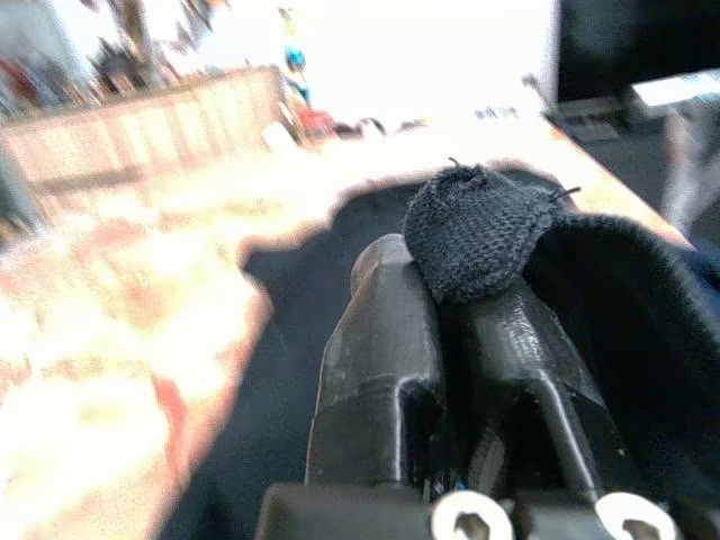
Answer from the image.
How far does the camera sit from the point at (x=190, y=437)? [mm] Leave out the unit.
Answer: 266
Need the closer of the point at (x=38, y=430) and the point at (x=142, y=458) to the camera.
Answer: point at (x=142, y=458)
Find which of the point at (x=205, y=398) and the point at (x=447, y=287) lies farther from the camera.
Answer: point at (x=205, y=398)
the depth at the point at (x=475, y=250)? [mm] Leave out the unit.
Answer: 62
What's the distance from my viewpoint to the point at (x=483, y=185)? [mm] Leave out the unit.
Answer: 73
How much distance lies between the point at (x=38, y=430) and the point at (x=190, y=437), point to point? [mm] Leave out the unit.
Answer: 117
